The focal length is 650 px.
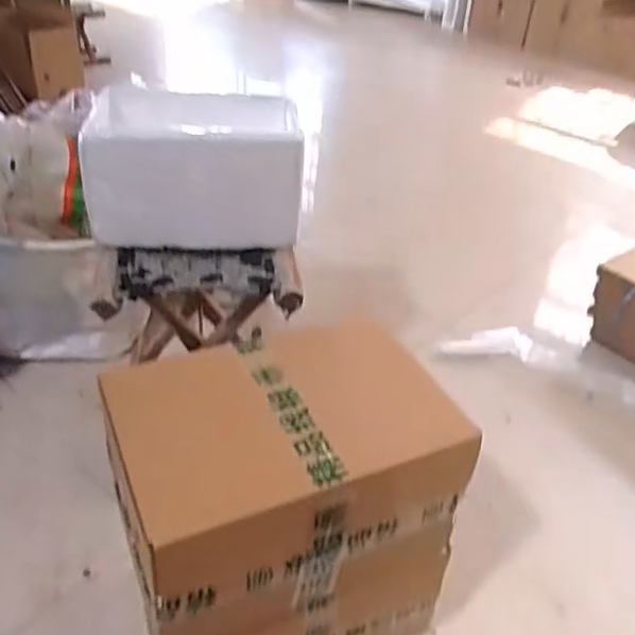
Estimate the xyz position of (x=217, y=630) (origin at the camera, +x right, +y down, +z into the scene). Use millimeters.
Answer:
(-100, 312, 654)

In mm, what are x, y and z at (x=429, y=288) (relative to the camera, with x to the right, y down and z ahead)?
(257, -68, 1500)

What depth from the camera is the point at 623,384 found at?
52.30 inches

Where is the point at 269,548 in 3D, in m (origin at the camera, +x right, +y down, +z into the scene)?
(-0.045, 0.215, 0.611)

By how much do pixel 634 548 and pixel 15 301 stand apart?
1089mm

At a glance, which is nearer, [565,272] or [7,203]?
[7,203]

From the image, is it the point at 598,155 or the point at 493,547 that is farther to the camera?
the point at 598,155

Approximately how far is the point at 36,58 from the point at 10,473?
1.29 m

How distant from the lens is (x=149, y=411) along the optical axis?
2.321ft

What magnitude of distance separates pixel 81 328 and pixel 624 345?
1.10m

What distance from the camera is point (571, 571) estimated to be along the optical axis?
98.7 cm

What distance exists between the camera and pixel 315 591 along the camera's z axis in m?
0.70

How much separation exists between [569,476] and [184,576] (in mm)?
795

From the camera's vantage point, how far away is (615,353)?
1401mm

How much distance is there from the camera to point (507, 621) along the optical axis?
897 millimetres

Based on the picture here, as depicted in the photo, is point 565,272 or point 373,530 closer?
point 373,530

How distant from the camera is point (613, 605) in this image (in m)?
0.95

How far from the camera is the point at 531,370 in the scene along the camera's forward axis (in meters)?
1.35

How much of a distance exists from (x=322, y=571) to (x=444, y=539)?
170mm

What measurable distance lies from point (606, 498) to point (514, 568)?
255 mm

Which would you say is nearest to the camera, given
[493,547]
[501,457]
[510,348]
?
[493,547]

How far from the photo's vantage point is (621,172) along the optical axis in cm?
213.6

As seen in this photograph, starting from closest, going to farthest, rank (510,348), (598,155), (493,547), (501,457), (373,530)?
(373,530), (493,547), (501,457), (510,348), (598,155)
